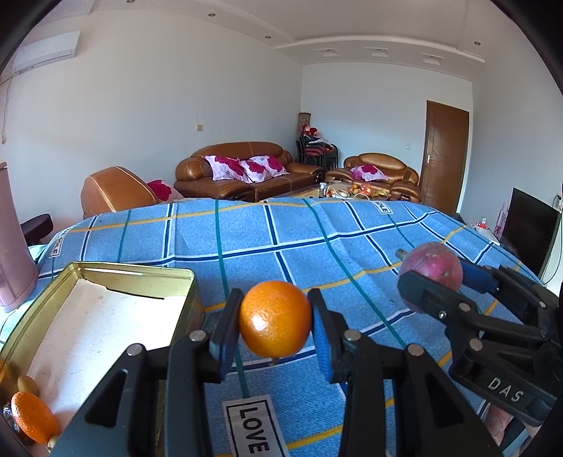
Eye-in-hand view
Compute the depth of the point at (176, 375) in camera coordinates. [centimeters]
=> 5.4 cm
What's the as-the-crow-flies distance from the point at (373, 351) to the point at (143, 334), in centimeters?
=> 20.1 cm
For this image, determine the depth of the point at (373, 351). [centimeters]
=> 6.6 cm
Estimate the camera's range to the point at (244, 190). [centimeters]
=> 214.3 cm
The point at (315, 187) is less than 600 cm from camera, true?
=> yes
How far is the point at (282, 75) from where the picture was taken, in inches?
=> 124.1 in
